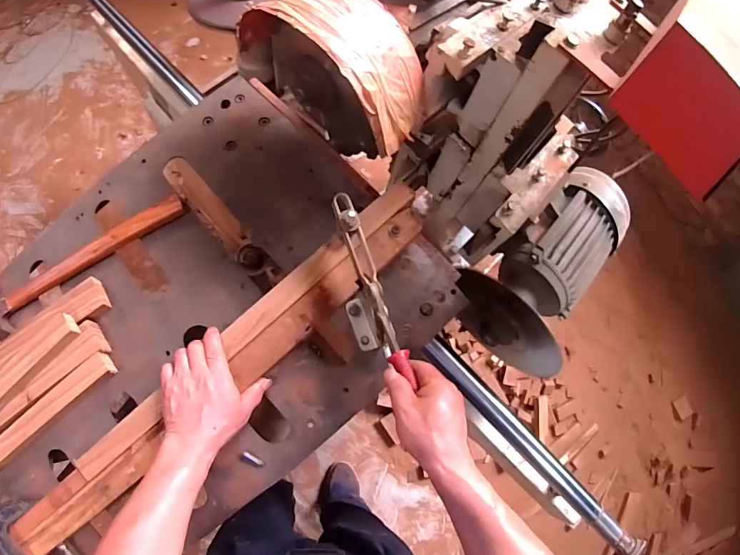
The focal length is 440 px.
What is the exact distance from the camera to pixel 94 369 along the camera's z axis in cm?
47.9

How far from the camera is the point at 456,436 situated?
40.1 centimetres

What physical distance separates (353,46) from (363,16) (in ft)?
0.15

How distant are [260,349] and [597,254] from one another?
0.54 metres

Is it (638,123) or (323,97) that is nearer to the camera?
(638,123)

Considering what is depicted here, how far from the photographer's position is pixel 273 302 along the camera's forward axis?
52.1 centimetres

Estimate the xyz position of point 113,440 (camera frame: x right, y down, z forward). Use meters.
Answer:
(-0.312, 0.210, 0.449)

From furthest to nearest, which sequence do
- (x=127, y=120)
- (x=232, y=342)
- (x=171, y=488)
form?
(x=127, y=120)
(x=232, y=342)
(x=171, y=488)

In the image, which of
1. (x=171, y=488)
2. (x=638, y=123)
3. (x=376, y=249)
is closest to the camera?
(x=638, y=123)

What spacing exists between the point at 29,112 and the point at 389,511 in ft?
6.84

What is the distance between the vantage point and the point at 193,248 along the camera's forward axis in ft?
1.87

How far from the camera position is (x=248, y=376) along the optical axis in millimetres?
498

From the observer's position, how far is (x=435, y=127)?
596 millimetres

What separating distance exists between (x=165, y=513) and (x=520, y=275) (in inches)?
23.34

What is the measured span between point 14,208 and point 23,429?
4.257ft

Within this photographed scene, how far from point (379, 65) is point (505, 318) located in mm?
414

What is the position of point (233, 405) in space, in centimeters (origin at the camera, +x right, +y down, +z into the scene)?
(-15.4, 14.9, 47.1)

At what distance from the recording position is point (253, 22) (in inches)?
19.01

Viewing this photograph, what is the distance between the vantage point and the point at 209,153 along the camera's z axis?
60.5 centimetres

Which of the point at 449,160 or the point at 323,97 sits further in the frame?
the point at 449,160

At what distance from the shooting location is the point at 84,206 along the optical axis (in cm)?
55.7

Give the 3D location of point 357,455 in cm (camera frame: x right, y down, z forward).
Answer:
(-3.1, 54.8, 126.7)

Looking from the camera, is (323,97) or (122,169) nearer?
(323,97)
